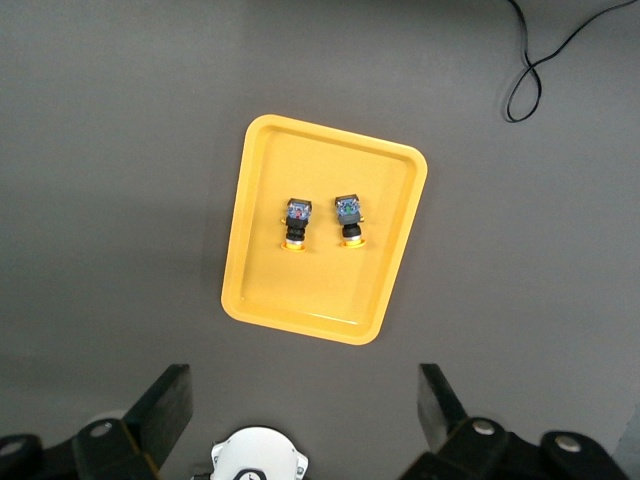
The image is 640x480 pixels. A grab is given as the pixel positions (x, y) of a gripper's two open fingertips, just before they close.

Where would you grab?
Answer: [[333, 223], [368, 215]]

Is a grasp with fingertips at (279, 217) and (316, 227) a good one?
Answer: Yes

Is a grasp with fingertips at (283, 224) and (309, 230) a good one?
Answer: Yes

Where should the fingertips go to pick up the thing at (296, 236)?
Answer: [[281, 220], [314, 227]]

